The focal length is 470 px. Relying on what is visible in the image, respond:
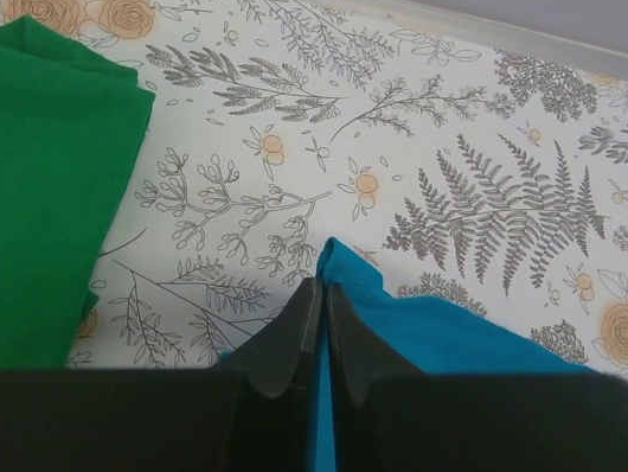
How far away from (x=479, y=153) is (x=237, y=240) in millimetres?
159

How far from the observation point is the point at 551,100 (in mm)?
308

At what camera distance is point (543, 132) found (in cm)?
30.2

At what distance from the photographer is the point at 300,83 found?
10.58 inches

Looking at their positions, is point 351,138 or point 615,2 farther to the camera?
point 615,2

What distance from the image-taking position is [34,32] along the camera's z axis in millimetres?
223

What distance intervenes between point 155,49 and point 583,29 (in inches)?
11.70

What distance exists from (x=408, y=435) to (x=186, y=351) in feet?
0.710

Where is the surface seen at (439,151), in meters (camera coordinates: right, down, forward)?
(0.076, -0.052, 0.282)

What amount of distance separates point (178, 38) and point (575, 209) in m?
0.265

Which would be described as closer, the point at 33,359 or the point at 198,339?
the point at 33,359

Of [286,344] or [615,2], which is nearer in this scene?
[286,344]

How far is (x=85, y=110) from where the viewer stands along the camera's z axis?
217 mm

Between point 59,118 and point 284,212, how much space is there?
0.381 feet

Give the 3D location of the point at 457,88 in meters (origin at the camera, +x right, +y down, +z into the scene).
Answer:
(0.092, -0.094, 0.293)

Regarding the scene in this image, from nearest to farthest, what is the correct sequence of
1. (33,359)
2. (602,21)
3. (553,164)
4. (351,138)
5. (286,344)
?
(286,344) < (33,359) < (351,138) < (553,164) < (602,21)

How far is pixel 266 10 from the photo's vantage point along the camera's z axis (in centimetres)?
27.2

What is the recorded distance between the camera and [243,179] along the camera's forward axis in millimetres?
251

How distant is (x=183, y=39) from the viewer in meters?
0.257

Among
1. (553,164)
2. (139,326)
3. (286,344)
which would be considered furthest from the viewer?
(553,164)

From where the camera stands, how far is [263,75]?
0.264 m

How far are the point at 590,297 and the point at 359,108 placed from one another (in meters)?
0.188

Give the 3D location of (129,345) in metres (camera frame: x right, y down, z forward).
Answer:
(-0.089, 0.053, 0.225)
